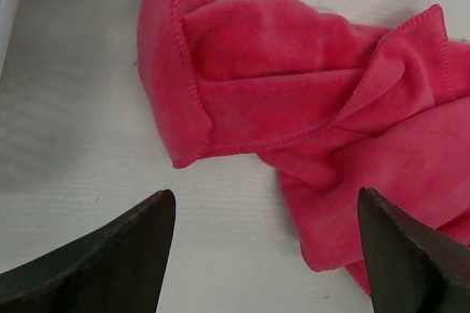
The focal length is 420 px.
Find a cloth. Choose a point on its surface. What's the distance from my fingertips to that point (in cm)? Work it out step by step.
Where the fingertips would meet: pixel (267, 194), depth ≈ 14.8 cm
Cloth: pixel (347, 105), depth ≈ 27.1 cm
Forward = object depth - fingertip depth = 27.1 - 14.8 = 12.3 cm
Right of the fingertips ≈ 4.4 cm
Down from the fingertips ≈ -3.7 cm
Straight-line distance = sqrt(forward^2 + right^2 + down^2) = sqrt(12.3^2 + 4.4^2 + (-3.7)^2) = 13.6 cm
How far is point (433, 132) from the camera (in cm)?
28.4
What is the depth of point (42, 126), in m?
0.26
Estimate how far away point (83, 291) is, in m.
0.08
